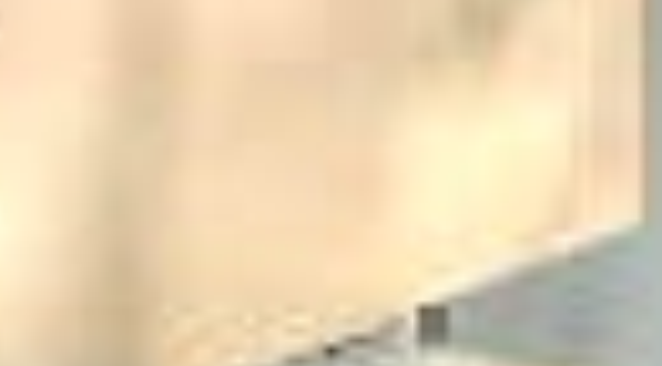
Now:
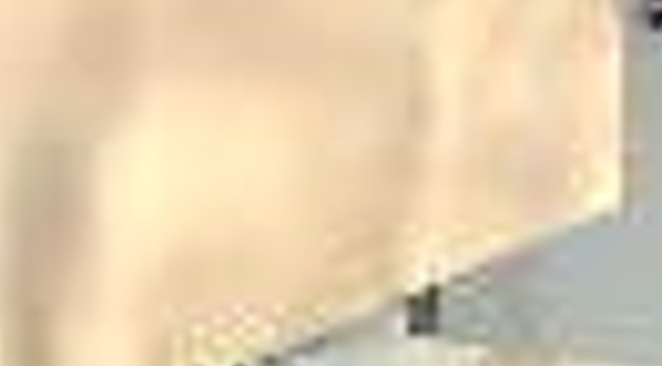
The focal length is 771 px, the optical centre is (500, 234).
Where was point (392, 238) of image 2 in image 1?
[409, 249]
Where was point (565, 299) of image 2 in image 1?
[581, 313]
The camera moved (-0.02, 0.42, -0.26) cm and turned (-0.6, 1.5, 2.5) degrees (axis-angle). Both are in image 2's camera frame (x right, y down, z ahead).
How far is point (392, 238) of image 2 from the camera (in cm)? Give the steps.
In image 1: (409, 249)
Lens distortion: small
Corrected for the turn = (409, 249) rotated by (0.6, -1.5, -2.5) degrees = (389, 245)
Shift in y = 245 - 238 = 7 px, too small to triangulate
Depth ≈ 47.4 cm
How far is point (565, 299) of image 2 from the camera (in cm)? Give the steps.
In image 1: (581, 313)
Lens distortion: small
Corrected for the turn = (581, 313) rotated by (0.6, -1.5, -2.5) degrees = (564, 302)
Shift in y = 302 - 299 = 3 px, too small to triangulate
Depth ≈ 142.3 cm
